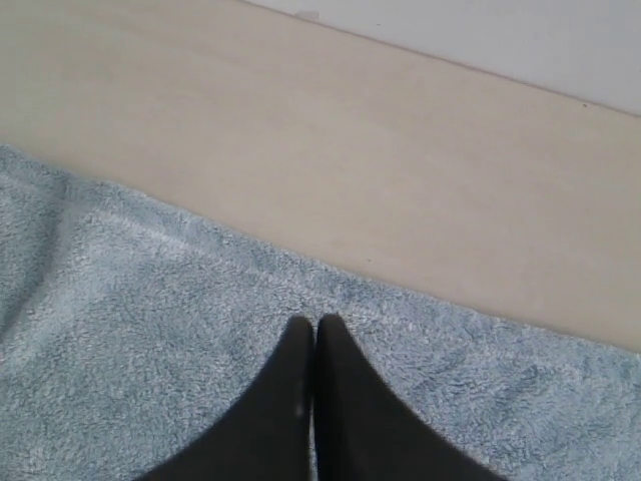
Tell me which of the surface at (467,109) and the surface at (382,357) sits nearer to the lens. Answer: the surface at (382,357)
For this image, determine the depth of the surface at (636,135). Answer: 0.358 metres
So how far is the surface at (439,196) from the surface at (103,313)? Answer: 0.230 metres
